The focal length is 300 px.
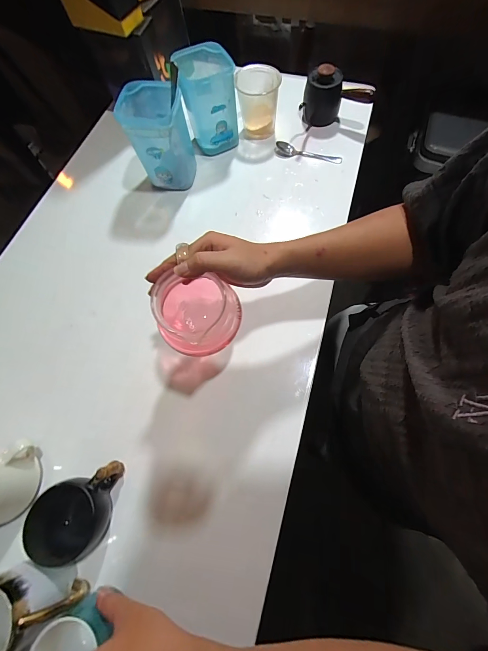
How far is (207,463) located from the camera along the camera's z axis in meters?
0.434

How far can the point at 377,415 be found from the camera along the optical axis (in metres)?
0.339

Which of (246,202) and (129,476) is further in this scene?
(246,202)

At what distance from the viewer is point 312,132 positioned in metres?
0.605

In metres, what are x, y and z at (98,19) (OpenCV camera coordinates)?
(-0.246, -0.522, 0.493)

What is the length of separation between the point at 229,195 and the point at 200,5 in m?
0.507

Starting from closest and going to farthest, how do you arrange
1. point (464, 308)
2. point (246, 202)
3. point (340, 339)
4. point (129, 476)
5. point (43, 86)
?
point (464, 308) < point (129, 476) < point (246, 202) < point (340, 339) < point (43, 86)

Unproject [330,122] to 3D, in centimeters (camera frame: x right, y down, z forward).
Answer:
(19.5, -45.4, 62.8)

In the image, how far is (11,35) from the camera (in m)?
1.190

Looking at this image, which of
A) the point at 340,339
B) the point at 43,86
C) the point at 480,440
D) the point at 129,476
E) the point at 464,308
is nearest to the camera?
the point at 480,440

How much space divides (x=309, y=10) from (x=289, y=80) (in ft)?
0.422

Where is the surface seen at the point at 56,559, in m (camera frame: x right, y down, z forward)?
(-0.205, 0.256, 0.369)

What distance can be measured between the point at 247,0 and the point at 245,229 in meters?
0.556

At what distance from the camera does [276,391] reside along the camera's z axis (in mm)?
457

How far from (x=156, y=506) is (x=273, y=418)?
18.6 centimetres

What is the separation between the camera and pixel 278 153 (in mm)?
598

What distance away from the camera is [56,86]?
4.610 feet

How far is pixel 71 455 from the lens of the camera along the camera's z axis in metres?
0.511

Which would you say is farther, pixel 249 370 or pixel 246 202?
pixel 246 202

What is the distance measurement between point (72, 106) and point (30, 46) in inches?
11.87

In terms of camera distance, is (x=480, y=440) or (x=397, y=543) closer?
(x=480, y=440)

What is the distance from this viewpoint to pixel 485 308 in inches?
8.13

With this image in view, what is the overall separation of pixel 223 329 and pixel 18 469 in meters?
0.308
